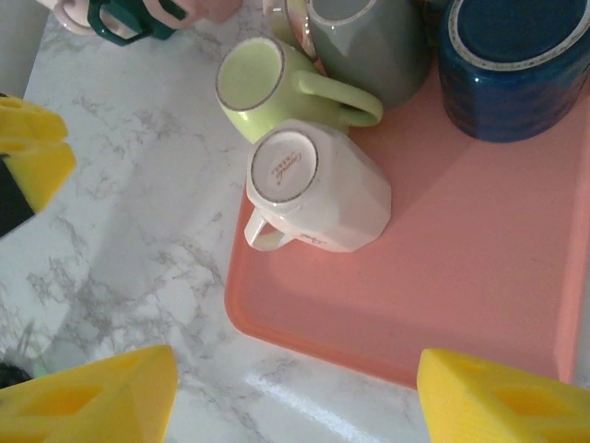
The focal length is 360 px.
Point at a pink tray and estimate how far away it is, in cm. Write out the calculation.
Position in the image: (474, 271)
Endpoints: (395, 381), (426, 84)
Size in pixels = √((426 - 395)² + (381 - 84)²) = 299 px
True size ≈ 23.7 cm
Distance from the camera = focal length × true size / size in pixels = 360 × 23.7 / 299 = 28.5 cm
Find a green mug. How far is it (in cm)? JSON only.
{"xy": [269, 85], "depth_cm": 24.0}
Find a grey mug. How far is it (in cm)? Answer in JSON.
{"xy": [371, 41], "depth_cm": 23.4}
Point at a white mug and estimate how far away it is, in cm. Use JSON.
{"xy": [314, 186], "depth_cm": 20.6}
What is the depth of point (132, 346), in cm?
40.3
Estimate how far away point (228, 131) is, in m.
0.39
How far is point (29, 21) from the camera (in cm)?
61.1
